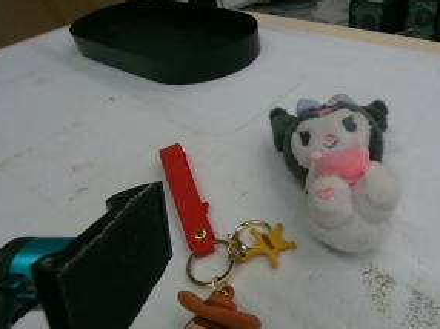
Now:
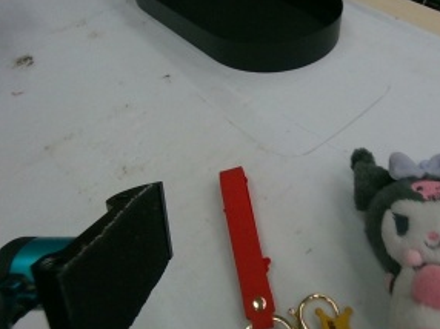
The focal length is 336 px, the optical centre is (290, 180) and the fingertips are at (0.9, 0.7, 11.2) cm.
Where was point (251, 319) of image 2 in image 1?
[193, 247]
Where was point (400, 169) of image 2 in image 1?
[302, 106]
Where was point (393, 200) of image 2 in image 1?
[297, 124]
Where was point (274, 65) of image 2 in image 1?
[205, 75]
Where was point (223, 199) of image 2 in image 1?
[164, 166]
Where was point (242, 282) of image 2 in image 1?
[183, 222]
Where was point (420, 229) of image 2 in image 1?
[318, 135]
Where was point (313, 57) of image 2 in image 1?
[238, 66]
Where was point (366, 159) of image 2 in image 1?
[281, 113]
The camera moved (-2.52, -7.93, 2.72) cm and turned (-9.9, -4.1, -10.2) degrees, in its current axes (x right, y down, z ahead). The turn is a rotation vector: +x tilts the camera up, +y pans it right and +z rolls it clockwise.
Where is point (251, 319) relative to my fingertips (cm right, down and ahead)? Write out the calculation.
Same point in image 1: (193, 247)
Lens distortion: small
Corrected for the turn = (193, 247) rotated by (9.9, 4.1, 10.2) degrees = (215, 172)
Disparity in y = 172 - 319 = -147 px
Pixels from centre = 172 - 180 = -8 px
Depth = (focal length * move down - pixels from centre * move ahead) / disparity = (336 * (-7.93) - (-8) * 2.72) / (-147) = (-2664.48 - (-21.76)) / (-147) = -2642.72 / (-147) = 18.0 cm
Right of the camera = (x - centre x) * depth / focal length = (251 - 290) * 18.0 / 336 = -2.1 cm
Down from the camera = (y - centre y) * depth / focal length = (319 - 180) * 18.0 / 336 = 7.4 cm
From the fingertips = (right, down, depth) - fingertips = (-2.1, 7.4, 18.0) - (0.9, 0.7, 11.2) = (-3.0, 6.7, 6.8) cm
Would the fingertips close on that exact spot? no
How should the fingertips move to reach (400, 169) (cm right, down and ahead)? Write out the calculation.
Same point in image 1: (302, 106)
Lens distortion: small
Corrected for the turn = (302, 106) rotated by (9.9, 4.1, 10.2) degrees = (347, 47)
Disparity in y = 47 - 169 = -122 px
Pixels from centre = 47 - 180 = -133 px
Depth = (focal length * move down - pixels from centre * move ahead) / disparity = (336 * (-7.93) - (-133) * 2.72) / (-122) = (-2664.48 - (-361.76)) / (-122) = -2302.72 / (-122) = 18.9 cm
Right of the camera = (x - centre x) * depth / focal length = (400 - 290) * 18.9 / 336 = 6.2 cm
Down from the camera = (y - centre y) * depth / focal length = (169 - 180) * 18.9 / 336 = -0.6 cm
From the fingertips = (right, down, depth) - fingertips = (6.2, -0.6, 18.9) - (0.9, 0.7, 11.2) = (5.3, -1.3, 7.7) cm
Would the fingertips close on that exact spot? no
